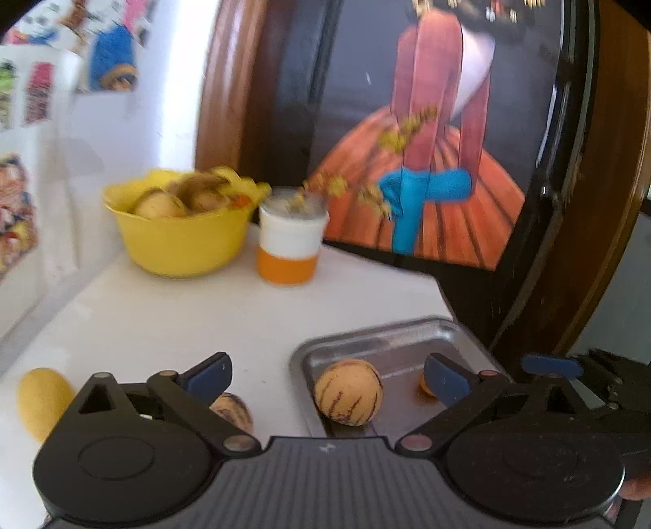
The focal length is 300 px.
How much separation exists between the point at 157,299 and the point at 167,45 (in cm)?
38.0

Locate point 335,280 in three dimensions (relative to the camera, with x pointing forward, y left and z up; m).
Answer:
(0.409, -0.011, 0.001)

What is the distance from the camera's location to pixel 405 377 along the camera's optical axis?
26.9cm

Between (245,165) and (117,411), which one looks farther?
(245,165)

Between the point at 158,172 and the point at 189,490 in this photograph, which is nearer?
the point at 189,490

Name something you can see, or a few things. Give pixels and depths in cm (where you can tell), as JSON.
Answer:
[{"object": "metal tray", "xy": [391, 340], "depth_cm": 30.1}, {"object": "white table", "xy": [163, 318], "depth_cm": 27.8}, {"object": "yellow fruit", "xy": [43, 401]}, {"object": "striped melon", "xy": [348, 392], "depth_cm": 20.1}, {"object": "orange-and-white jar", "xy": [290, 244], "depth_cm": 33.8}]

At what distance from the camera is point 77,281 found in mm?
268

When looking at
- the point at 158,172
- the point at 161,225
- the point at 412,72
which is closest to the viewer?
the point at 161,225

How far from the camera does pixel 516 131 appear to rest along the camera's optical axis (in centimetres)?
58.5

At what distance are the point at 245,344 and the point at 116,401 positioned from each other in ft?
0.703

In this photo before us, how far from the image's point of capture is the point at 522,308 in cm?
81.1

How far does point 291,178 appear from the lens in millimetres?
651

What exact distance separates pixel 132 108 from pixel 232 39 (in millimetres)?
173

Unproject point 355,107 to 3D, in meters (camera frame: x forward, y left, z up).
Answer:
(0.568, -0.059, 0.373)

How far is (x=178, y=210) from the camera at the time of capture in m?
0.287

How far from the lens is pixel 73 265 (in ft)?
0.843

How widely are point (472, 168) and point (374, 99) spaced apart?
0.291 metres

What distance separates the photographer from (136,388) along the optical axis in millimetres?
82
